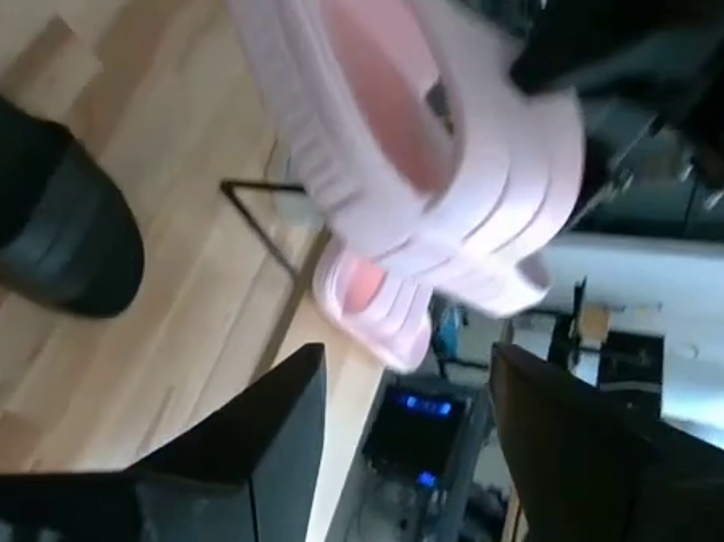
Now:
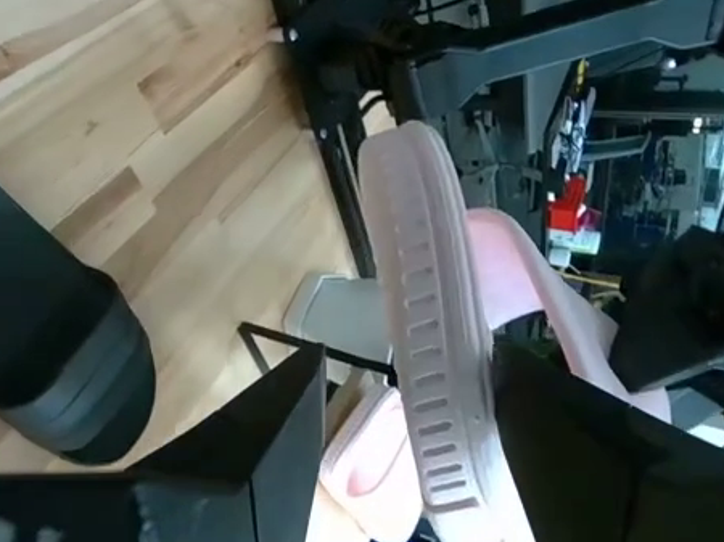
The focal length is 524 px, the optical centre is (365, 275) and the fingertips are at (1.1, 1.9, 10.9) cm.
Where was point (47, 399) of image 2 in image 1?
[24, 242]
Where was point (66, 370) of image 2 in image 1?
[36, 213]
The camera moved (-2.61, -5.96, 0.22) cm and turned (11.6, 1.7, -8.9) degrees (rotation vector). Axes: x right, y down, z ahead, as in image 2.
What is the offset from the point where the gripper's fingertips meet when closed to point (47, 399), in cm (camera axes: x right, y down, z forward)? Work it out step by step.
In image 1: (24, 242)
Lens distortion: small
Without the rotation = (24, 242) rotated by (-11.6, -1.7, 8.9) degrees = (4, 294)
Parallax in y = 294 - 399 = -105 px
Pixels from centre = 294 - 275 = 19 px
Depth = (focal length * move down - pixels from centre * move ahead) / parallax = (524 * (-5.96) - 19 * 0.22) / (-105) = (-3123.04 - 4.18) / (-105) = -3127.22 / (-105) = 29.8 cm
Right of the camera ~ -18.4 cm
Down from the camera ~ 7.2 cm
From the fingertips = (right, down, depth) - fingertips = (-18.4, 7.2, 29.8) - (1.1, 1.9, 10.9) = (-19.5, 5.3, 18.9) cm
Between the fingers? no
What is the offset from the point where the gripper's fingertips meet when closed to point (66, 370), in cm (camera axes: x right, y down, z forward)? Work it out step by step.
In image 1: (36, 213)
Lens distortion: small
Without the rotation = (36, 213) rotated by (-11.6, -1.7, 8.9) degrees = (24, 267)
Parallax in y = 267 - 370 = -103 px
Pixels from centre = 267 - 275 = -8 px
Depth = (focal length * move down - pixels from centre * move ahead) / parallax = (524 * (-5.96) - (-8) * 0.22) / (-103) = (-3123.04 - (-1.76)) / (-103) = -3121.28 / (-103) = 30.3 cm
Right of the camera ~ -17.5 cm
Down from the camera ~ 5.6 cm
From the fingertips = (right, down, depth) - fingertips = (-17.5, 5.6, 30.3) - (1.1, 1.9, 10.9) = (-18.6, 3.7, 19.4) cm
Between the fingers? no
